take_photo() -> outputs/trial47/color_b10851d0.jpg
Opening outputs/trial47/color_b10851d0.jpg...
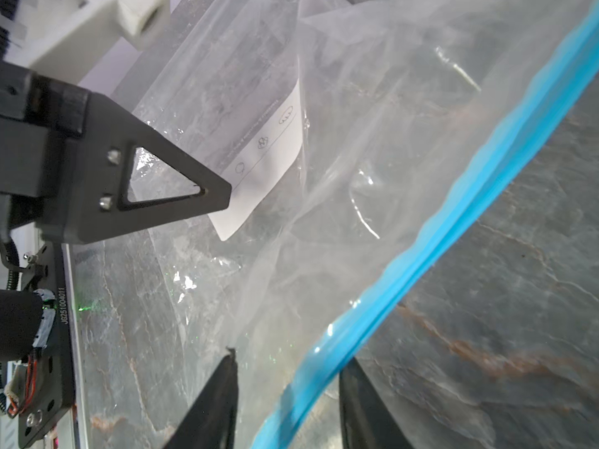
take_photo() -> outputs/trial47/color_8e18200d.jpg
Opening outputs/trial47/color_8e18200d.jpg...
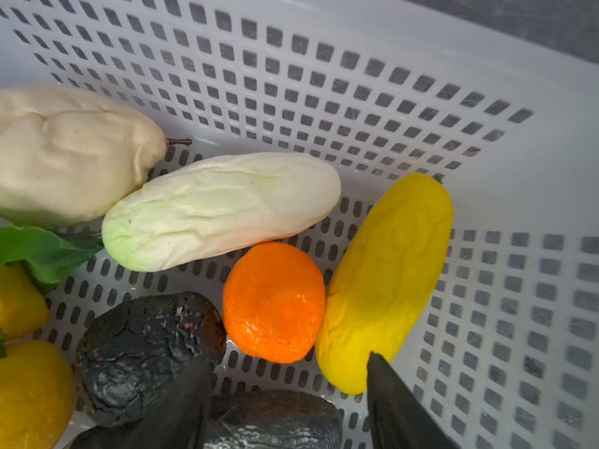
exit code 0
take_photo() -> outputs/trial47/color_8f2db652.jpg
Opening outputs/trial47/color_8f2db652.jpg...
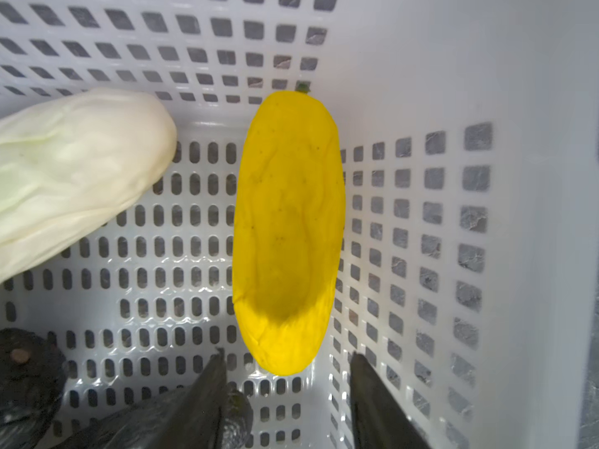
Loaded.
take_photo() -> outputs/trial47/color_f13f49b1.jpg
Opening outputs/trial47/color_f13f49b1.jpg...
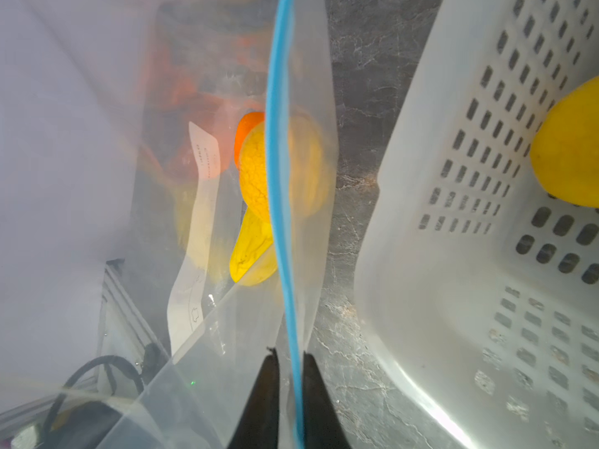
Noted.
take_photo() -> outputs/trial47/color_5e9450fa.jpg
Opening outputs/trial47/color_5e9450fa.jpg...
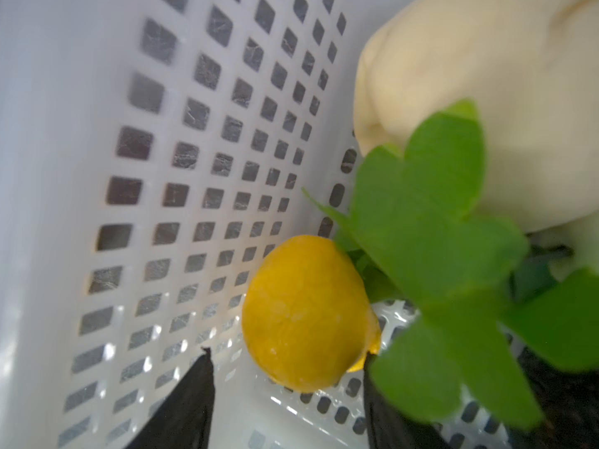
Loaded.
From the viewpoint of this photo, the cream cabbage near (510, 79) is 5.5 centimeters away.
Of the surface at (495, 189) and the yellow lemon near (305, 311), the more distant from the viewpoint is the yellow lemon near (305, 311).
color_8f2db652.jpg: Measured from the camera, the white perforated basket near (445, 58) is 7.4 centimeters away.
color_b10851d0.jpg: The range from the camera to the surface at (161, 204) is 15.2 centimeters.
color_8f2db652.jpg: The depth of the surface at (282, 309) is 11.4 centimeters.
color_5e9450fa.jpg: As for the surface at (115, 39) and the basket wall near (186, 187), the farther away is the basket wall near (186, 187).
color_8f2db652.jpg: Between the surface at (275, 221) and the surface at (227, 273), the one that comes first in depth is the surface at (275, 221).
